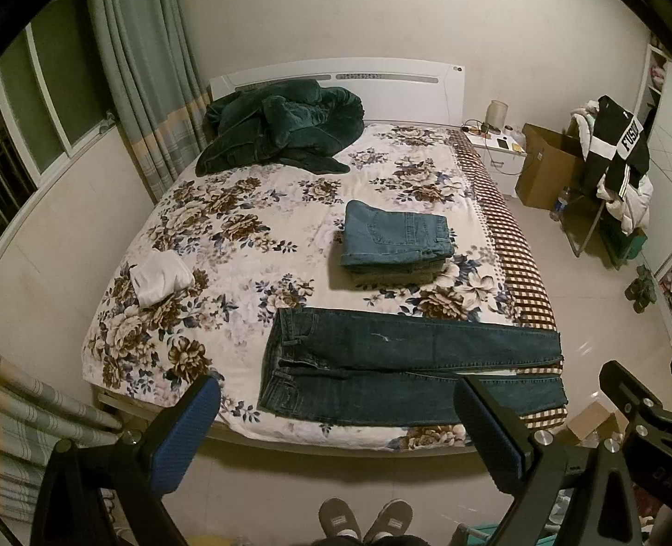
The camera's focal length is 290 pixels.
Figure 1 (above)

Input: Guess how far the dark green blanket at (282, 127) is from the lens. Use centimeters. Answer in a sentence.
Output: In camera coordinates, the dark green blanket at (282, 127) has a depth of 123.0 centimeters.
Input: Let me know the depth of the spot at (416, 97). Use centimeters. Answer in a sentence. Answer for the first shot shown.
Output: The range from the camera to the spot at (416, 97) is 159.5 centimeters.
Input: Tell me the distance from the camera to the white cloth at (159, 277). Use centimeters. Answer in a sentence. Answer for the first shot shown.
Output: The white cloth at (159, 277) lies at roughly 85.1 centimeters from the camera.
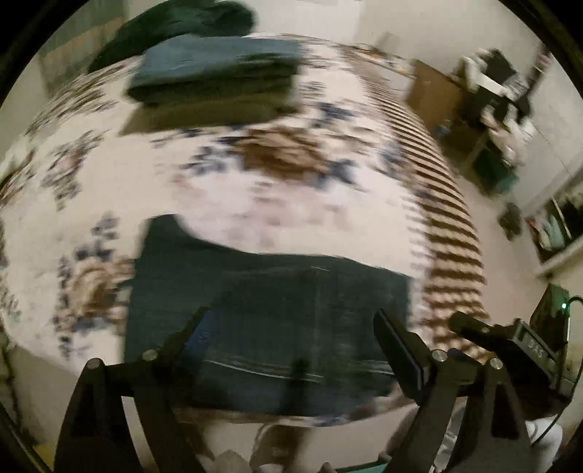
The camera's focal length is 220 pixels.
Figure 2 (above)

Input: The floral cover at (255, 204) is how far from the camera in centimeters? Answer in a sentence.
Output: The scene depth at the floral cover at (255, 204) is 28.2 centimeters.
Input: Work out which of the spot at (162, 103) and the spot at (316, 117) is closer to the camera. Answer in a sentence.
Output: In the depth comparison of the spot at (162, 103) and the spot at (316, 117), the closer one is the spot at (162, 103).
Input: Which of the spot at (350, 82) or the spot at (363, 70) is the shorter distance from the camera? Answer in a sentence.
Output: Looking at the spot at (350, 82) and the spot at (363, 70), the camera sits closer to the spot at (350, 82).
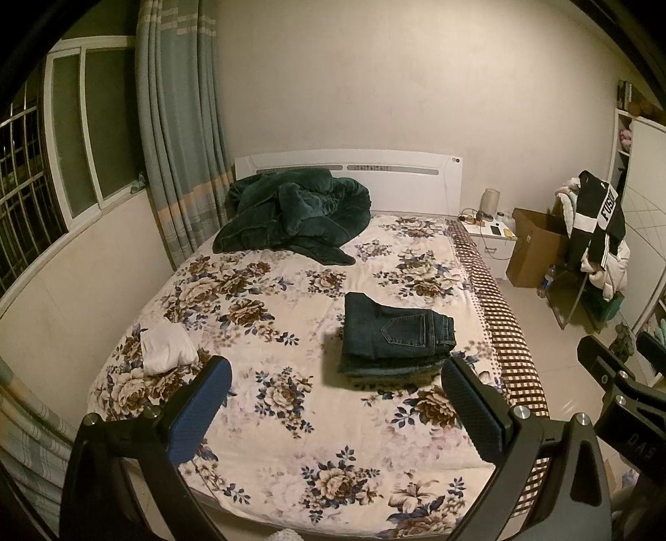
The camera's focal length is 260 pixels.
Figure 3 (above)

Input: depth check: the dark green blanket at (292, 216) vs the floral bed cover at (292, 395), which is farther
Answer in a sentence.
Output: Of the dark green blanket at (292, 216) and the floral bed cover at (292, 395), the one farther from the camera is the dark green blanket.
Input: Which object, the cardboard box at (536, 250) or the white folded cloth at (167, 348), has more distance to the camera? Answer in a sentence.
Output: Of the cardboard box at (536, 250) and the white folded cloth at (167, 348), the one with the larger depth is the cardboard box.
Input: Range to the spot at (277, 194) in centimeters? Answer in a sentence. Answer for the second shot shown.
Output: In camera coordinates, the spot at (277, 194) has a depth of 29.2 centimeters.
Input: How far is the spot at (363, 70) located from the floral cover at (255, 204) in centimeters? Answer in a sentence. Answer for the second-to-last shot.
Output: A string stretched from the spot at (363, 70) to the floral cover at (255, 204) would measure 87.0 centimeters.
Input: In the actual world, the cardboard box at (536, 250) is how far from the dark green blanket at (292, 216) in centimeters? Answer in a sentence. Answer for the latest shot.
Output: The dark green blanket at (292, 216) lies at a distance from the cardboard box at (536, 250) of about 180.8 centimeters.
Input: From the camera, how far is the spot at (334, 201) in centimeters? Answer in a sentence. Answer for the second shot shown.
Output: By my estimate, the spot at (334, 201) is 30.2 centimeters from the camera.
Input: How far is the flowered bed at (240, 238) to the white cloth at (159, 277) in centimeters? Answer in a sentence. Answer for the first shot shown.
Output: The estimated distance from the white cloth at (159, 277) to the flowered bed at (240, 238) is 33.6 centimeters.
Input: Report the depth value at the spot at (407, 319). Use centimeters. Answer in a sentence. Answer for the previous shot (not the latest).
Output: In camera coordinates, the spot at (407, 319) has a depth of 24.5 centimeters.
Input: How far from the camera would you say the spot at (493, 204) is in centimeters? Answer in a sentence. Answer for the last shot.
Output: The camera is separated from the spot at (493, 204) by 169.0 centimeters.
